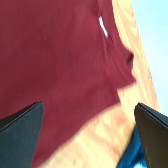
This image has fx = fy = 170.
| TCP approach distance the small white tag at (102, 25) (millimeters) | 145 |
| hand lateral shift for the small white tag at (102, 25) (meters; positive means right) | 0.02 |
